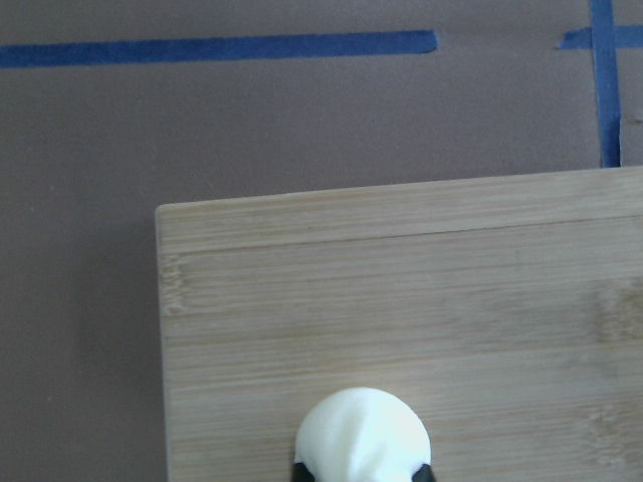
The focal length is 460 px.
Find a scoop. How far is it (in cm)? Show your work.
Position in the image: (360, 436)
Opposite edges: (297, 434), (427, 434)
Apparent size = 427 - 297 = 130 px
Actual size ~ 4.3 cm
Depth = focal length * actual size / apparent size = 460 * 4.3 / 130 = 15.2 cm
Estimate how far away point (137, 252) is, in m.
0.190
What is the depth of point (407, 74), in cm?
19.8
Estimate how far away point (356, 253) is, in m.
0.174
